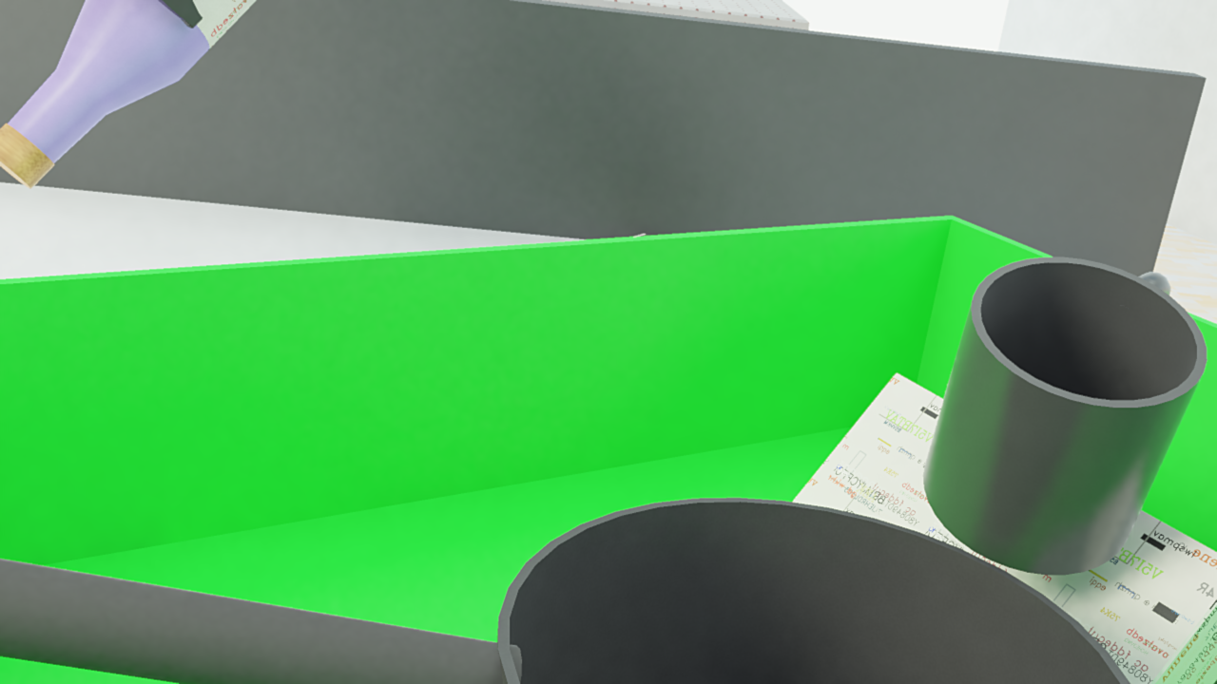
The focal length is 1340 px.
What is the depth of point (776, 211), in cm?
101.7
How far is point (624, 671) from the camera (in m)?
0.437
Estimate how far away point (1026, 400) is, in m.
0.408
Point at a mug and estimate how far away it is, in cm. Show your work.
Position in the image: (1044, 442)
Edge pixels: (949, 381), (1169, 444)
Apparent span = √((1169 − 949)² + (444 − 381)²) = 229 px
Real span ≈ 6.9 cm
Distance from the camera = focal length × real span ÷ apparent span = 1340 × 6.9 ÷ 229 = 40.4 cm
